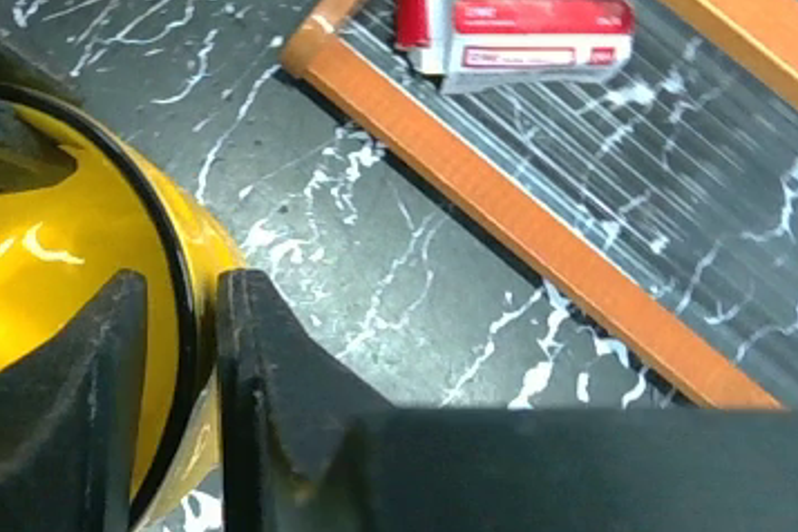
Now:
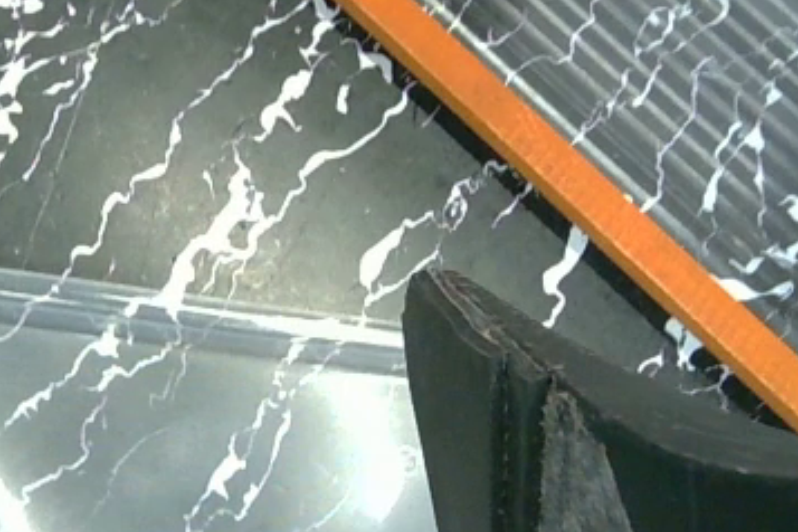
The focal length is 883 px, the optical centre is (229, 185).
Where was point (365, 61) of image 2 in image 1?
[601, 347]
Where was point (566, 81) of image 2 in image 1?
[795, 350]
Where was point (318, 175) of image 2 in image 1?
hidden
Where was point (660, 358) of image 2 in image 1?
out of view
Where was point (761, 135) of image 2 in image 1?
out of view
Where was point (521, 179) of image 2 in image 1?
hidden
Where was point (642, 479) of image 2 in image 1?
on the gripper
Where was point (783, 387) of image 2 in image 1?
out of view
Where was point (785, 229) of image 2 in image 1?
out of view
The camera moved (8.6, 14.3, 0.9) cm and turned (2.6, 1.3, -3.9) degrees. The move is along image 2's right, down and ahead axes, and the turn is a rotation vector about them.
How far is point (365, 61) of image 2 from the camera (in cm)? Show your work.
Same point in image 1: (601, 347)
Lens distortion: small
With the camera's turn undone = (601, 347) rotated by (-2.6, -1.3, 3.9) degrees = (568, 411)
Shift in y = 411 - 61 = 350 px
Pixels from centre = 411 - 185 = 226 px
Depth = (focal length * move down - pixels from centre * move ahead) / shift = (883 * 14.3 - 226 * 0.9) / 350 = (12626.9 - 203.4) / 350 = 12423.5 / 350 = 35.5 cm
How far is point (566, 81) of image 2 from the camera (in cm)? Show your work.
Same point in image 1: (795, 350)
Lens distortion: small
With the camera's turn undone = (795, 350) rotated by (-2.6, -1.3, 3.9) degrees = (759, 427)
Shift in y = 427 - 81 = 346 px
Pixels from centre = 427 - 185 = 242 px
Depth = (focal length * move down - pixels from centre * move ahead) / shift = (883 * 14.3 - 242 * 0.9) / 346 = (12626.9 - 217.8) / 346 = 12409.1 / 346 = 35.9 cm
